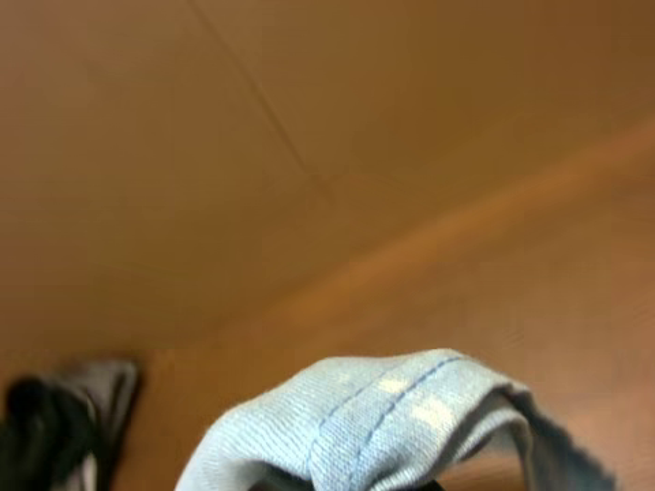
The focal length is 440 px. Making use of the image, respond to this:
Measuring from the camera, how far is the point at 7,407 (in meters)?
0.734

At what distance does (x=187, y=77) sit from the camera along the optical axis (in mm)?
531

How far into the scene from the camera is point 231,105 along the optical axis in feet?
1.853

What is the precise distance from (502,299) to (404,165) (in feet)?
0.803

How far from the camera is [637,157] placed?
608 mm

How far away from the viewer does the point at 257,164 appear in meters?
0.632

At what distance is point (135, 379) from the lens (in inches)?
33.95

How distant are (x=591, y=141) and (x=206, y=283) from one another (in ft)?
2.203

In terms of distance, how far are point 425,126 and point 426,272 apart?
0.219 m

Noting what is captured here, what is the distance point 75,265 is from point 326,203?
1.325ft

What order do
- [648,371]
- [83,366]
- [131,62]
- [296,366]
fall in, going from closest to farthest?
[648,371], [131,62], [296,366], [83,366]

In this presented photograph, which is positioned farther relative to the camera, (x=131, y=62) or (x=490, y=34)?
(x=490, y=34)

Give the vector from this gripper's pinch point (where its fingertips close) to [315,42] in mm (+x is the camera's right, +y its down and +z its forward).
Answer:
(-17, -277, 433)

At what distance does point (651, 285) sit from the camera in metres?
0.504

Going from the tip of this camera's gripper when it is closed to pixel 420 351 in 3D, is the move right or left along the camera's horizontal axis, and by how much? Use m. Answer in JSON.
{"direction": "right", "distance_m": 0.126}

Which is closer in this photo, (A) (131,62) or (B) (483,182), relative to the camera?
(A) (131,62)

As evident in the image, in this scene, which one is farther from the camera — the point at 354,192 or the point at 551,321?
the point at 354,192

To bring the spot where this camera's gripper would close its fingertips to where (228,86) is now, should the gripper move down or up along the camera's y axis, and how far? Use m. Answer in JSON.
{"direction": "up", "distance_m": 0.230}

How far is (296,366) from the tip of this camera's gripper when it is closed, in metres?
0.627

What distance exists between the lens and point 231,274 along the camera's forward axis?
781mm

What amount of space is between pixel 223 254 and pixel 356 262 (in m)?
0.226

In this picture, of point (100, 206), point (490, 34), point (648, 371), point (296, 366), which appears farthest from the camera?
point (296, 366)

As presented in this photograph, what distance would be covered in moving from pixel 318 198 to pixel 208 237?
18.7 centimetres

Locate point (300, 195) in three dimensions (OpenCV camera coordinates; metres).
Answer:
(-0.040, -0.077, 0.684)

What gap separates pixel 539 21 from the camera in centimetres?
54.9

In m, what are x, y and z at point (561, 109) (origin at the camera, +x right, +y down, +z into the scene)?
(0.350, -0.203, 0.644)

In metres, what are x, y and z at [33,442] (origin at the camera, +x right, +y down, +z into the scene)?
(-0.455, 0.306, 0.699)
